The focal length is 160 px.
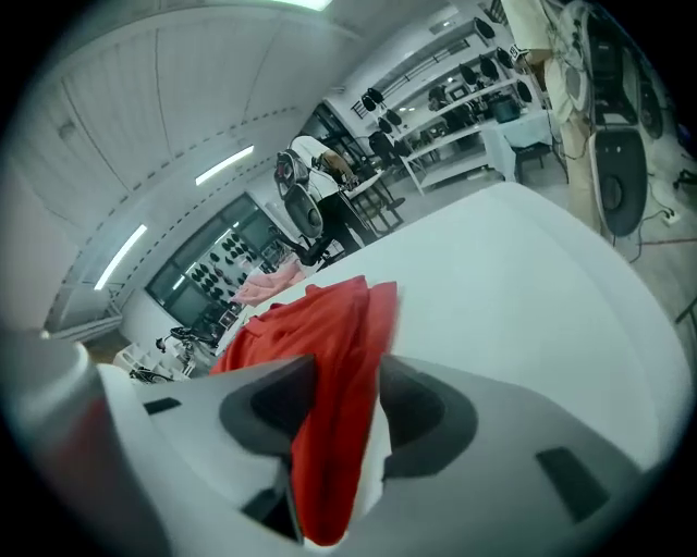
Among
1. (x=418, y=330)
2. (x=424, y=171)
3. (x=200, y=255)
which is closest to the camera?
(x=418, y=330)

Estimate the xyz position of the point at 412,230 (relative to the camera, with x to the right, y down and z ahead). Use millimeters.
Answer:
(108, -76, 255)

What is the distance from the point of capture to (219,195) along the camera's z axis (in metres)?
3.274

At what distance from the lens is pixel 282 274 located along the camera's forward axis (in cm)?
205.4

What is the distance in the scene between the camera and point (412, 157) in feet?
6.714

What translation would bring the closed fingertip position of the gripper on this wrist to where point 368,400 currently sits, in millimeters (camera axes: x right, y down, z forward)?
(24, 45, 4)

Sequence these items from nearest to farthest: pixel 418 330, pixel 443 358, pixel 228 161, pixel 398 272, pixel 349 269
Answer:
pixel 443 358
pixel 418 330
pixel 398 272
pixel 349 269
pixel 228 161

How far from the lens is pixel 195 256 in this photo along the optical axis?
3.178m

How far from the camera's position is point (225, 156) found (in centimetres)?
223.1

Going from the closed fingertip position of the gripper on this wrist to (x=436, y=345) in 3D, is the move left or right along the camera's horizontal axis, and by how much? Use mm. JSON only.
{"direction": "right", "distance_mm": 73}

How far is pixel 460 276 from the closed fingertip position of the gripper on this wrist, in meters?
0.128

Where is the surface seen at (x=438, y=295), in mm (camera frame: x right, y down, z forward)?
(84, 18, 139)

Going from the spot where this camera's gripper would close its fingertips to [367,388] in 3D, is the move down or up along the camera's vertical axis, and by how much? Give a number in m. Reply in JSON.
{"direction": "down", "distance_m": 0.039}

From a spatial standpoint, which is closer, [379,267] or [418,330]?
[418,330]

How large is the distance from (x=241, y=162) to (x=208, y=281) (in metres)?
2.940

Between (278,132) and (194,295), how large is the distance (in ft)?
13.951

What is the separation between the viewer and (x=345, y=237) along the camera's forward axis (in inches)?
63.35

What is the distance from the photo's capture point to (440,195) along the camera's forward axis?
205.0 cm

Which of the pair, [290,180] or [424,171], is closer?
[290,180]

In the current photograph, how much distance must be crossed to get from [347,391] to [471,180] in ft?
9.198

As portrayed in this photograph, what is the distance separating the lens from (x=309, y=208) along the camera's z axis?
4.088 ft

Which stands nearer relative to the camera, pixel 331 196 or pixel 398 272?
pixel 398 272

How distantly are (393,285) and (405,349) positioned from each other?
0.247ft

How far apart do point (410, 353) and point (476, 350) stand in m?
0.049

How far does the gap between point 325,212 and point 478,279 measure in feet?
4.732

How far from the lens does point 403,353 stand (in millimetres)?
122

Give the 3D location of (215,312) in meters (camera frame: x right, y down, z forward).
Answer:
(-3.246, 0.911, 3.368)
